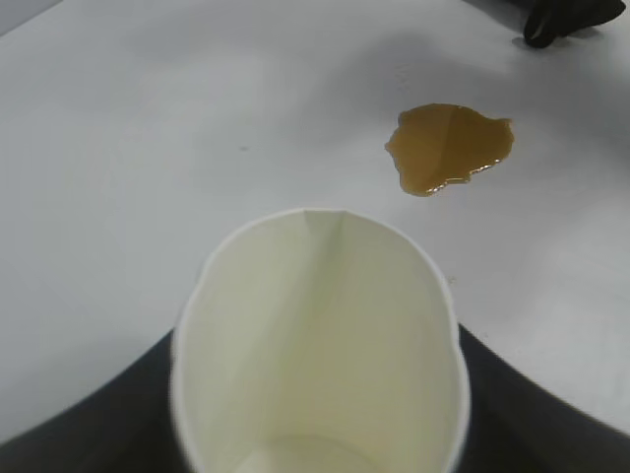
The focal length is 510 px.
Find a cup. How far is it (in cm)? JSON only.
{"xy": [318, 362], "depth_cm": 16.7}
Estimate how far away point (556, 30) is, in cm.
28.4
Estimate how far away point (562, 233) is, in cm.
21.8
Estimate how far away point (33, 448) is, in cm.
6.6
